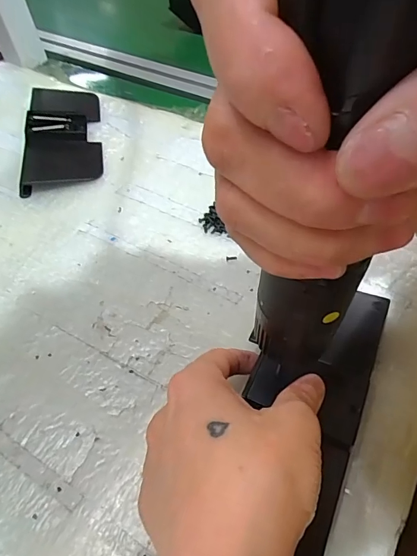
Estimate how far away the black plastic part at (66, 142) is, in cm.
41.5
